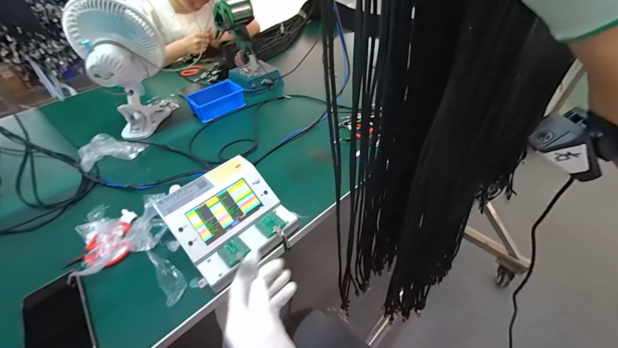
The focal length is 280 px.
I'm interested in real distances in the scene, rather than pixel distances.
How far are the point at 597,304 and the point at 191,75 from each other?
1.362 metres

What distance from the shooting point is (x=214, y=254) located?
0.438 m

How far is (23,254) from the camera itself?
1.597 ft

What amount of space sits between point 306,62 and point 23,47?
51.23 inches

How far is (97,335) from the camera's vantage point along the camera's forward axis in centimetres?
38.8

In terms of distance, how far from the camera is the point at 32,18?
3.854 ft

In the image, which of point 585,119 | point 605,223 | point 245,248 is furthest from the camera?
point 605,223

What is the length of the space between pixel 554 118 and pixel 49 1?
1762 mm

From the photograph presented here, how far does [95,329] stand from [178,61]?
988mm

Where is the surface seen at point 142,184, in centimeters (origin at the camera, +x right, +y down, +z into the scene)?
(-35.9, 2.4, 60.1)

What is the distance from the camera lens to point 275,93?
921mm

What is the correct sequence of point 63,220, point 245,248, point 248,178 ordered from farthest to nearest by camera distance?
point 63,220
point 248,178
point 245,248

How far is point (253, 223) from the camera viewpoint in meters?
0.479

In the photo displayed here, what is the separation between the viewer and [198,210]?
45.3 cm

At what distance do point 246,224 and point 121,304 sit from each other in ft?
0.735

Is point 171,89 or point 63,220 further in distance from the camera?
point 171,89

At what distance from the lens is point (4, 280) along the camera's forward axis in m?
0.446

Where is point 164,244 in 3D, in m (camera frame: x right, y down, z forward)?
(-0.248, 0.121, 0.481)

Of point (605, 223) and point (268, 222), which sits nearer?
point (268, 222)

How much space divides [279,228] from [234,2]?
26.45 inches

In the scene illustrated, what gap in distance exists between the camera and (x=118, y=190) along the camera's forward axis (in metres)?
0.601

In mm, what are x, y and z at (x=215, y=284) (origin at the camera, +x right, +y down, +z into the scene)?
(-136, 160, 405)

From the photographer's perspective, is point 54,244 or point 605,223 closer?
point 54,244
